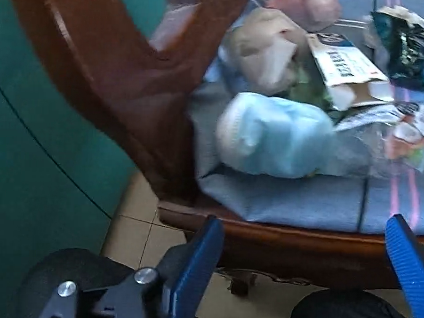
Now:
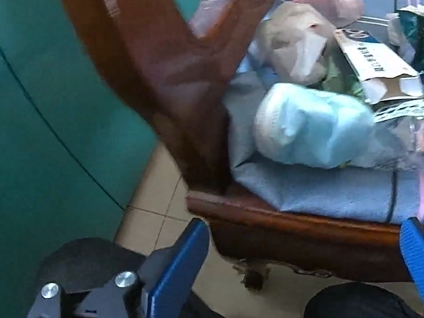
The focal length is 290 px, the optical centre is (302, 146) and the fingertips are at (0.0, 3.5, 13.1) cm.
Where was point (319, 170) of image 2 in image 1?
[284, 179]
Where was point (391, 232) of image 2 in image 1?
[361, 241]
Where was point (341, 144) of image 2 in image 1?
[302, 154]
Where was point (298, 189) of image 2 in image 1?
[265, 199]
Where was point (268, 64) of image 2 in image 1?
[239, 72]
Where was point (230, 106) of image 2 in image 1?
[194, 117]
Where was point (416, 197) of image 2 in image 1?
[387, 206]
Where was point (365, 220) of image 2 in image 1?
[334, 230]
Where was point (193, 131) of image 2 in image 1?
[156, 143]
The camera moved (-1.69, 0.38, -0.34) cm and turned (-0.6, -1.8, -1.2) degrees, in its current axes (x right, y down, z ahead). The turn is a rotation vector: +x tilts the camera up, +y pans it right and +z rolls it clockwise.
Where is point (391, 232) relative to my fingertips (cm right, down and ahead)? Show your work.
Same point in image 1: (361, 241)
Lens distortion: too large to triangulate
Estimated depth ≈ 19.1 cm
Right of the camera ≈ 6.3 cm
Down from the camera ≈ 6.1 cm
From the fingertips = (right, down, depth) − fingertips = (6.3, 6.1, 19.1) − (0.0, 3.5, 13.1) = (6.3, 2.6, 6.0) cm
Between the fingers? no
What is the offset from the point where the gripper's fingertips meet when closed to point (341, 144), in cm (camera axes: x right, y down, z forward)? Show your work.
Same point in image 1: (302, 154)
Lens distortion: small
With the camera's turn undone = (302, 154) rotated by (0.6, 1.8, 1.2) degrees = (311, 151)
Parallax in x = 311 − 341 = -30 px
Pixels from centre = 311 − 302 = 9 px
Depth = (focal length × move right − pixels from centre × move ahead) / parallax = (290 × (-1.69) − 9 × (-0.34)) / (-30) = (-490.1 − (-3.06)) / (-30) = -487.04 / (-30) = 16.2 cm
Right of the camera = (x − centre x) × depth / focal length = (341 − 302) × 16.2 / 290 = 2.2 cm
Down from the camera = (y − centre y) × depth / focal length = (144 − 146) × 16.2 / 290 = -0.1 cm
From the fingertips = (right, down, depth) − fingertips = (2.2, -0.1, 16.2) − (0.0, 3.5, 13.1) = (2.2, -3.6, 3.1) cm
Between the fingers? no
